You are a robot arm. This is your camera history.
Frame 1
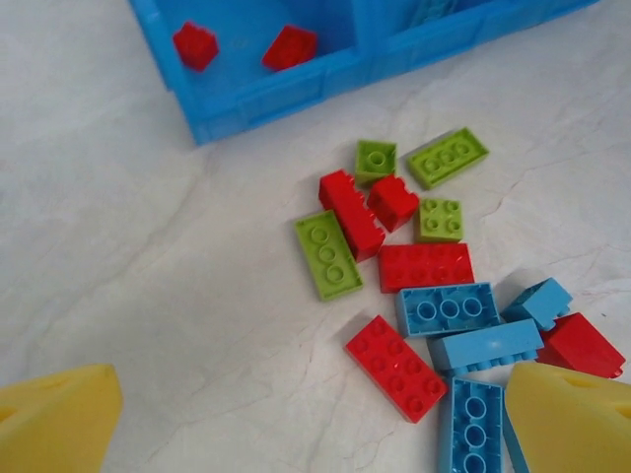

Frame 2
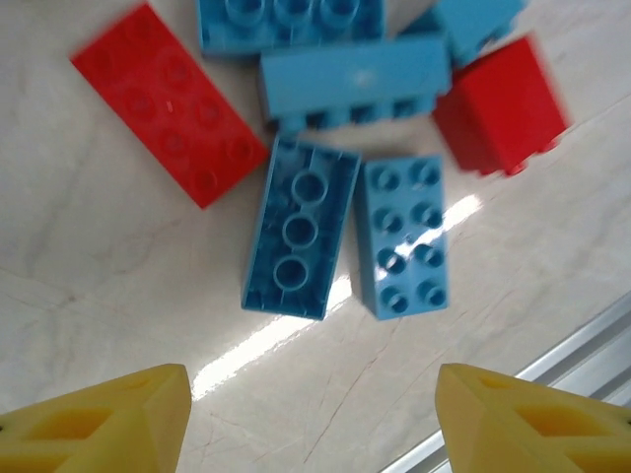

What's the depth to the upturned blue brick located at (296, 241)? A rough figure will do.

14 cm from the camera.

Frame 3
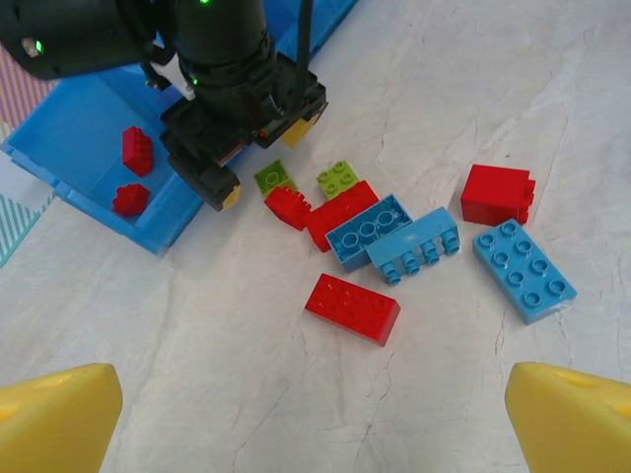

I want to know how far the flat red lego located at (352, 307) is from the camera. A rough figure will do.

The camera is 28 cm from the flat red lego located at (352, 307).

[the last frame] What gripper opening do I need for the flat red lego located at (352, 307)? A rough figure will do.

Just about 3 cm.

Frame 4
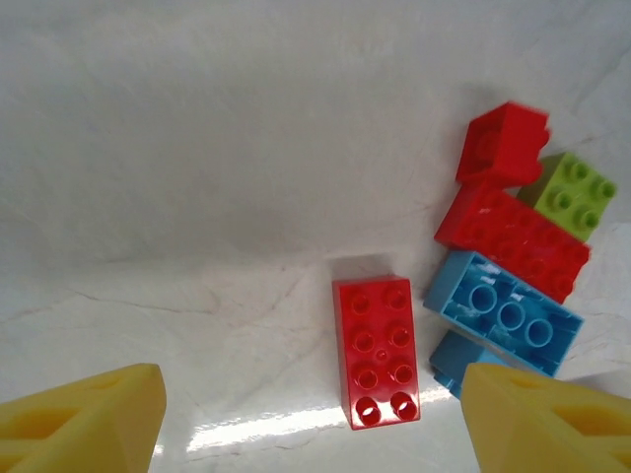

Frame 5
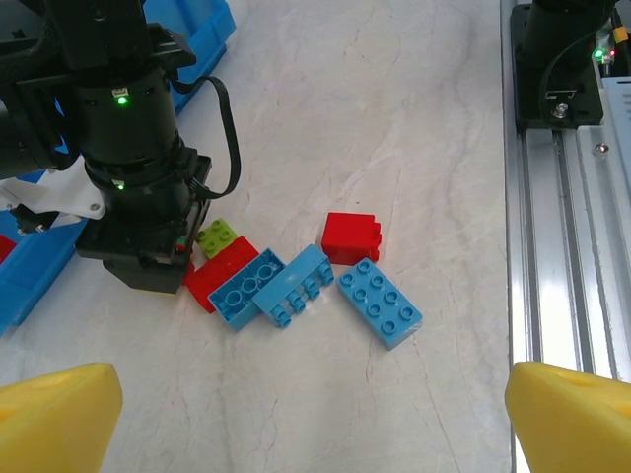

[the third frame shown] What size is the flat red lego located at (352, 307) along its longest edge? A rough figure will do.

7 cm or so.

